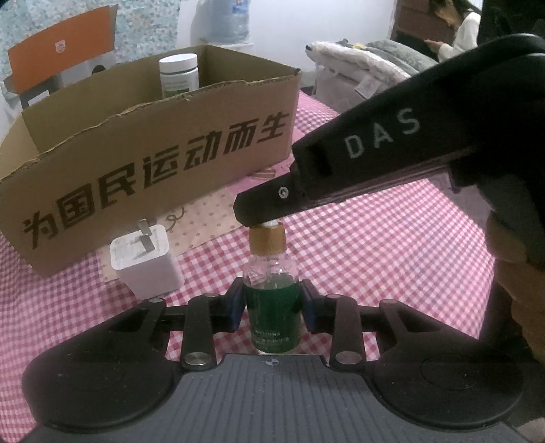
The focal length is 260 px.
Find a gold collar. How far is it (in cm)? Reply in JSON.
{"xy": [267, 240], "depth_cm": 12.3}
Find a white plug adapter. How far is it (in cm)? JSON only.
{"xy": [144, 260], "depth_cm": 13.9}
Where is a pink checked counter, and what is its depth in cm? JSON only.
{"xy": [374, 259], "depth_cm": 20.3}
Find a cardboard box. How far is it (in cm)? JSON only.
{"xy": [190, 160], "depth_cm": 20.1}
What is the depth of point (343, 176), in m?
0.061
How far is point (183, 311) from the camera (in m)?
0.094
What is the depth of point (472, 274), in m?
0.194
